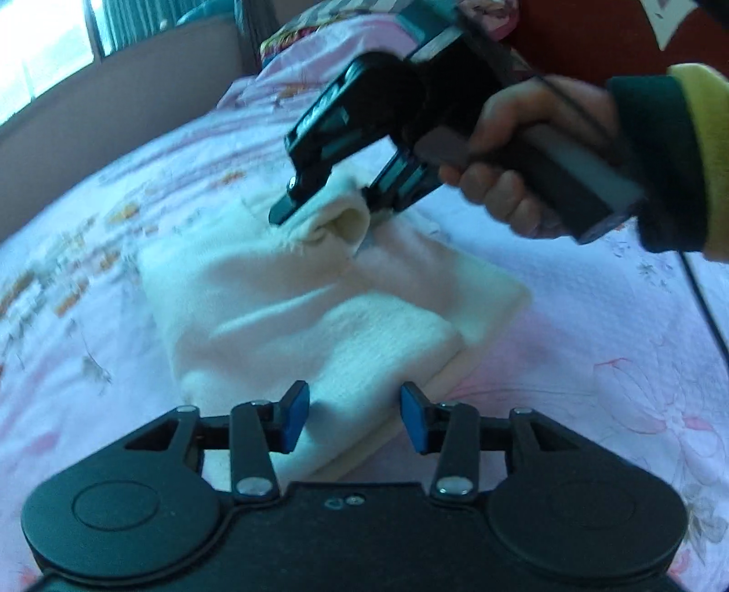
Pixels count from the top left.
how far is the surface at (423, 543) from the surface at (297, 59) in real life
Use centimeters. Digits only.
93.5
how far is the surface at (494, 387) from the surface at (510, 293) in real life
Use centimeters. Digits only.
5.6
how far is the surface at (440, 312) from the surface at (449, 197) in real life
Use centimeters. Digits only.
17.4
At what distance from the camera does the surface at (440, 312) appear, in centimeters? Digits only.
18.9
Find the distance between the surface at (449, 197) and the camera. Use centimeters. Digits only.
31.5
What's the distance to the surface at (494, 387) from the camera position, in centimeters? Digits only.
17.3
